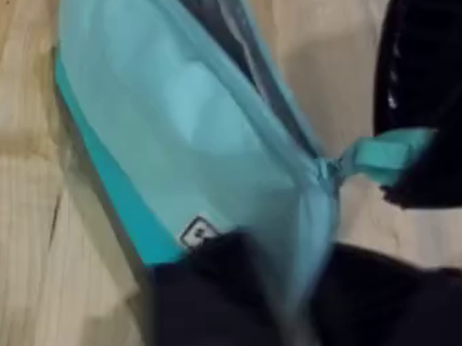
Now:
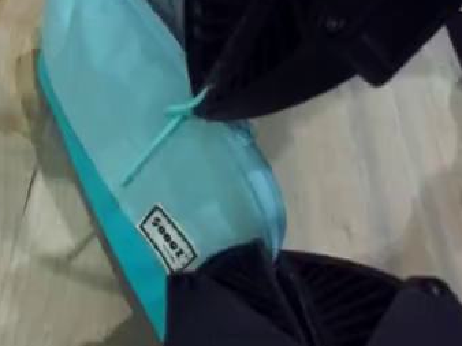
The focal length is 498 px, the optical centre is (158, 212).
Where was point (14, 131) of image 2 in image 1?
[35, 155]
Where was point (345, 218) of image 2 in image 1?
[393, 222]
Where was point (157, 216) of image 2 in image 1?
moved
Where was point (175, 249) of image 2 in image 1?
hidden
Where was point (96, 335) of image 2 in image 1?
out of view
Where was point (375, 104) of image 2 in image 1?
hidden
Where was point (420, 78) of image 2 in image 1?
out of view
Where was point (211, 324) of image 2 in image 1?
on the gripper
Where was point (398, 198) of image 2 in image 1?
hidden
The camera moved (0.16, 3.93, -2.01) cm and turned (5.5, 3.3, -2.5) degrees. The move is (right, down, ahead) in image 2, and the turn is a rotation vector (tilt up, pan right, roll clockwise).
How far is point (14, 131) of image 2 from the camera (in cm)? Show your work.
In image 1: (35, 155)
Lens distortion: small
Without the rotation = (35, 155) rotated by (-5.5, -3.3, 2.5) degrees = (7, 197)
Disparity in y = 197 - 131 = 66 px
Pixels from centre = 197 - 212 = -15 px
Depth = (focal length * move down - pixels from centre * move ahead) / disparity = (498 * 3.93 - (-15) * (-2.01)) / 66 = (1957.14 - 30.15) / 66 = 1926.99 / 66 = 29.2 cm
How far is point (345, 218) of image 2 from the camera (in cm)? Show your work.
In image 1: (393, 222)
Lens distortion: small
Without the rotation = (393, 222) rotated by (-5.5, -3.3, 2.5) degrees = (359, 279)
Disparity in y = 279 - 218 = 61 px
Pixels from centre = 279 - 212 = 67 px
Depth = (focal length * move down - pixels from centre * move ahead) / disparity = (498 * 3.93 - 67 * (-2.01)) / 61 = (1957.14 - (-134.67)) / 61 = 2091.81 / 61 = 34.3 cm
